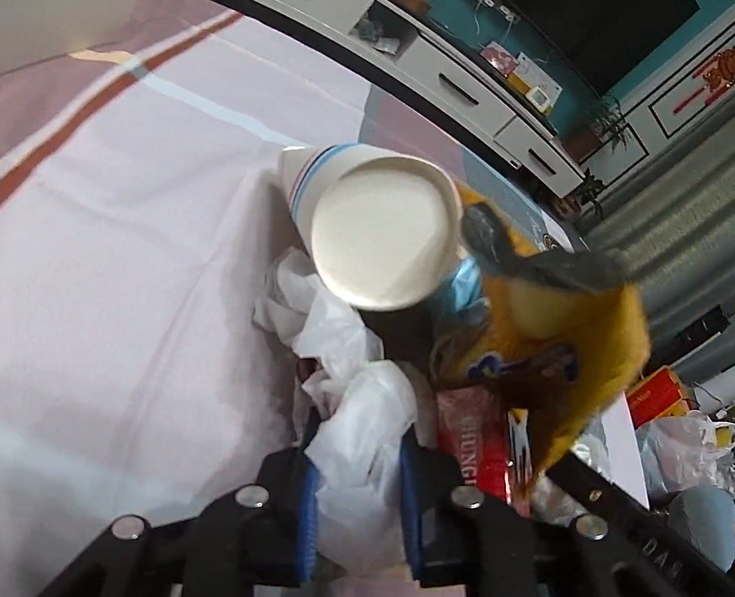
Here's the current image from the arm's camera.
Locate a crumpled white plastic bag and estimate the distance from the camera (cm).
x=363, y=456, 9.7 centimeters
I need to know which is nearer the camera, pixel x=542, y=144 or pixel x=83, y=413.
pixel x=83, y=413
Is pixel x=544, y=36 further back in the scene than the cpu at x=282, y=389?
I can't see the cpu here.
How far off is pixel x=316, y=198 from whoever took this picture? In cm, please.
12.3 centimeters
Locate the striped tablecloth and estimate the distance from the camera (cm).
x=40, y=302, 10.3 centimeters
Find the yellow snack bag. Give the pixel, then the depth in cm.
x=565, y=348, 8.6 centimeters
